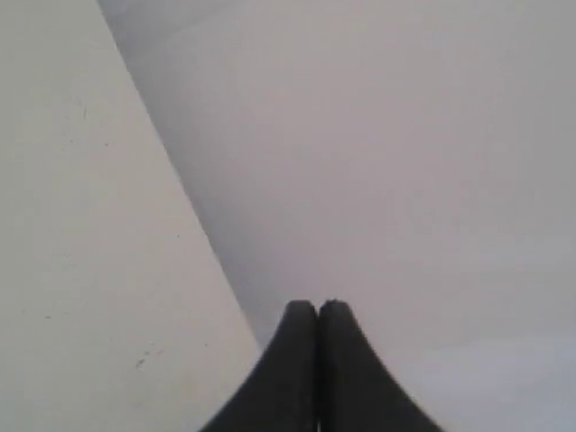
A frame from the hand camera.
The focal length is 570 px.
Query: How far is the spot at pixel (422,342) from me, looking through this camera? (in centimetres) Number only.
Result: 78
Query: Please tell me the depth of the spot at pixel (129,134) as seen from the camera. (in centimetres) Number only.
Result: 70
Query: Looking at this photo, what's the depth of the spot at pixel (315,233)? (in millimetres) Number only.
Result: 774
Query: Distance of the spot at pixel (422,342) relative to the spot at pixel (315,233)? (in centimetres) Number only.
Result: 21
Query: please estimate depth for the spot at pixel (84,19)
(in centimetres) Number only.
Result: 69
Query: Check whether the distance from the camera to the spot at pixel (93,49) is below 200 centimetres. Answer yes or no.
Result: Yes
